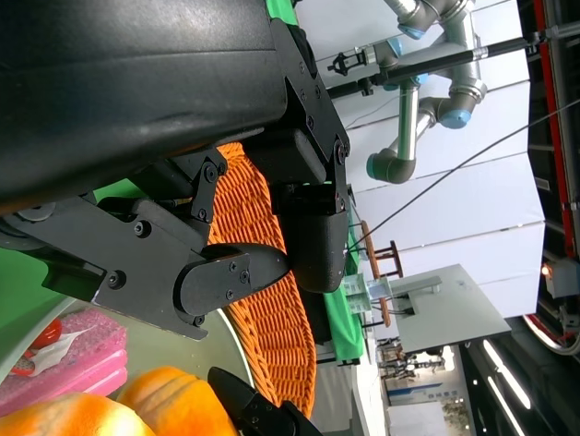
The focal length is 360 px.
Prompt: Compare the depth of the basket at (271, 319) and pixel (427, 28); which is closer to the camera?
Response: the basket at (271, 319)

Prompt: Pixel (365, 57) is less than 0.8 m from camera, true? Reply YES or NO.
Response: NO

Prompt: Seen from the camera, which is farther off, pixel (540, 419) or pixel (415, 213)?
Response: pixel (540, 419)

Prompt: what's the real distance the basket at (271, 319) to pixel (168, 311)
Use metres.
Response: 0.39 m

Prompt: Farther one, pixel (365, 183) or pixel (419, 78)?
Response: pixel (365, 183)

